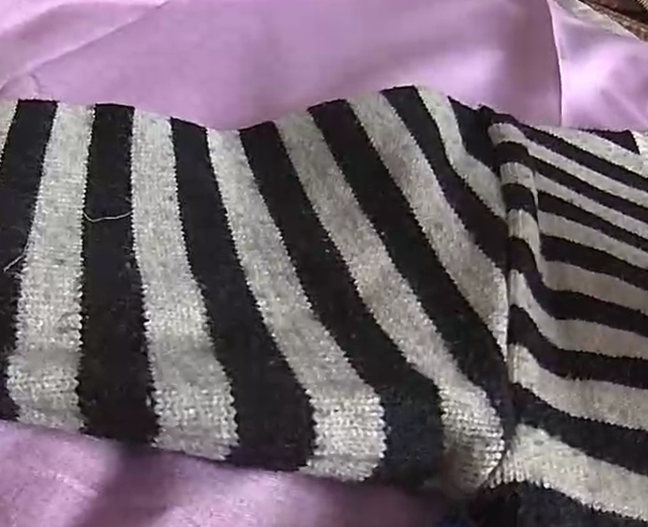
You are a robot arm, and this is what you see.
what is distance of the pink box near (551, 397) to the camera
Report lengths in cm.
can't see any pink box
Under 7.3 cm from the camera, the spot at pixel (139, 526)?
no
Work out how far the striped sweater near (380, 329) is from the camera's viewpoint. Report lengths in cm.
13.7
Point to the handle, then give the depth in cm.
not found
